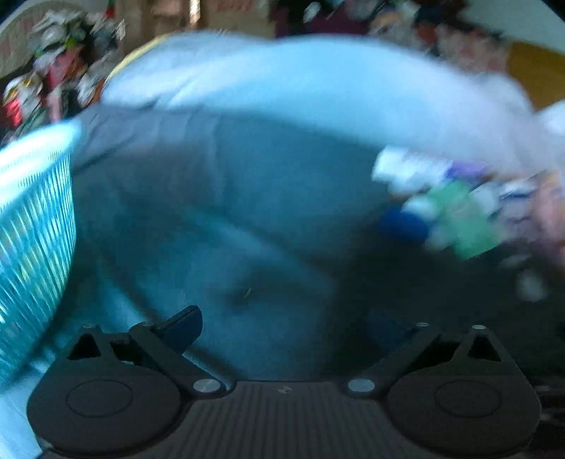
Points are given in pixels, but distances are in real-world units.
So how far is pixel <254, 333> from pixel <259, 282>?
=> Approximately 0.051 meters.
Does pixel <446, 277> appear deeper in the image than pixel <254, 333>? Answer yes or no.
=> yes
Which one is deeper in the image, pixel <259, 282> or pixel <273, 205>?
=> Pixel <273, 205>, I'd say.
Can you tell how far pixel <483, 201> is from the camera?
=> 0.298 meters or so.
Checking: how far is pixel <446, 277> from pixel <273, 205>?
=> Close to 0.220 meters.
Camera-wise, pixel <344, 67> or pixel <331, 305>, which is closer?
=> Pixel <331, 305>, it seems.
What is the distance between pixel <331, 305> and pixel <483, 201>, measured point to point?
=> Estimated: 0.276 meters.
